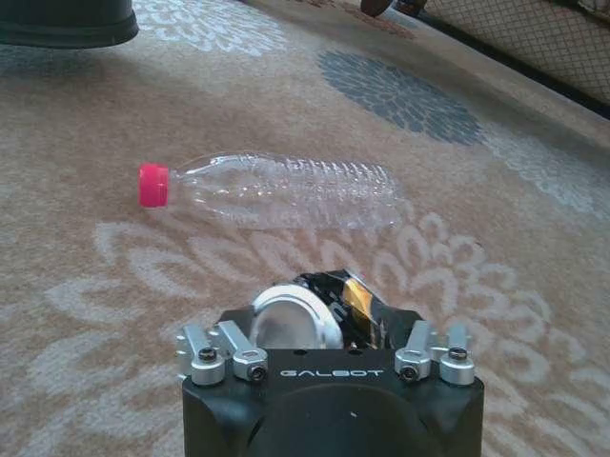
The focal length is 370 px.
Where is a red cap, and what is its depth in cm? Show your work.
Pixel: (153, 183)
Edges: (153, 163), (153, 207)
Span in pixels = 207 − 163 = 44 px
Actual span ≈ 3.2 cm
Distance = focal length × actual span ÷ span in pixels = 370 × 3.2 ÷ 44 = 26.9 cm
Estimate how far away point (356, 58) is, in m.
0.85
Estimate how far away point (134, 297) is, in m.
0.24
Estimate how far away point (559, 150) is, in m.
0.85
